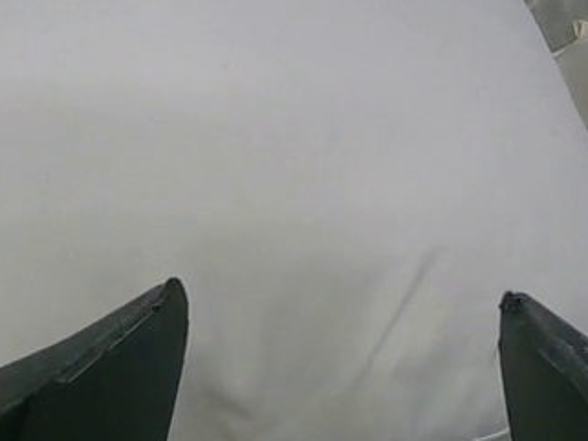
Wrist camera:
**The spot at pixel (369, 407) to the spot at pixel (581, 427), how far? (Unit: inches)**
6.5 in.

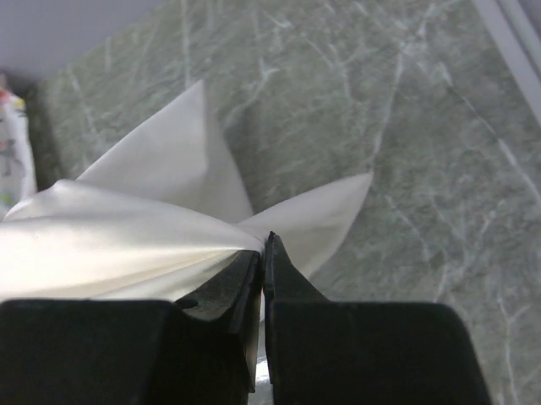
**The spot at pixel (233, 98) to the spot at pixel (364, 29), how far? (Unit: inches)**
7.5 in.

